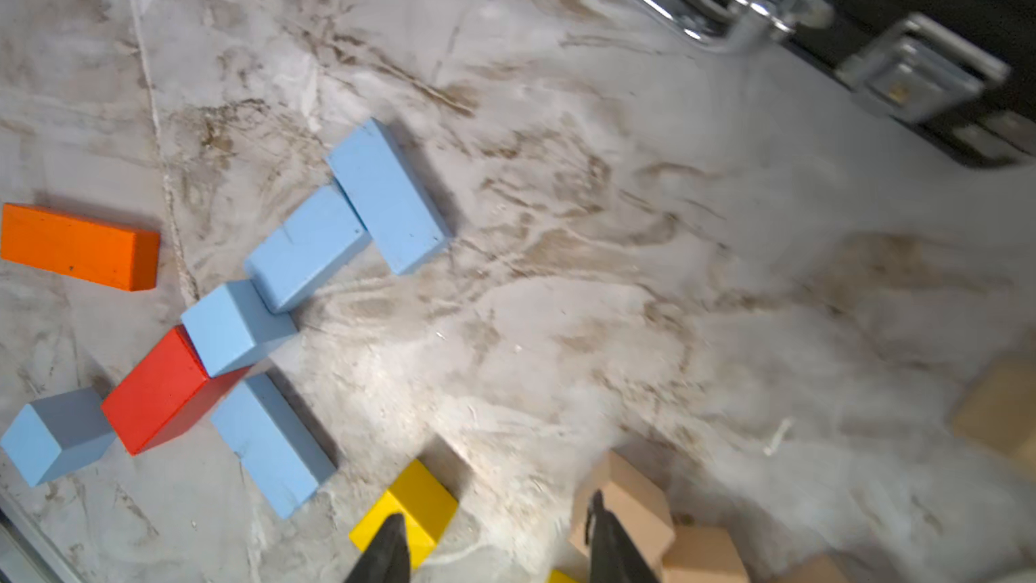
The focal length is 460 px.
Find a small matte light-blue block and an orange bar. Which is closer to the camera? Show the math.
Small matte light-blue block: at (390, 200), depth ≈ 19.8 cm
Orange bar: at (84, 248), depth ≈ 23.5 cm
Depths: 19.8 < 23.5
Closer to the camera: small matte light-blue block
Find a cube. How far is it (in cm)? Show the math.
Location: (57, 437)
Opposite edges: (41, 399), (71, 472)
Size in pixels = √((71 - 41)² + (472 - 399)²) = 79 px
True size ≈ 3.9 cm
Depth = focal length × true size / size in pixels = 460 × 3.9 / 79 = 22.7 cm
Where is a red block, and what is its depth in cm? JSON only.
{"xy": [165, 394], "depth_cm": 21.0}
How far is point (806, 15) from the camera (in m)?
0.139
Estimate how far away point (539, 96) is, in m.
0.197
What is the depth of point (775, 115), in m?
0.178
